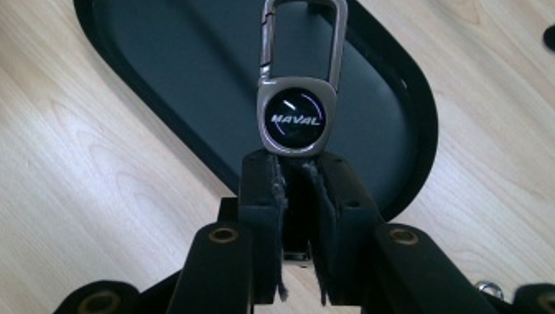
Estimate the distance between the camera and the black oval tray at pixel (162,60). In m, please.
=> 0.272 m.
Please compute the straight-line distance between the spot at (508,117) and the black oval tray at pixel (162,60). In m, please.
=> 0.272 m.
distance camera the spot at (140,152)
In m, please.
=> 0.267 m.
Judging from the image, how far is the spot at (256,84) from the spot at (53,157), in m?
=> 0.163 m.
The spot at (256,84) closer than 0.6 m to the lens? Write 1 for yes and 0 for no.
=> 1
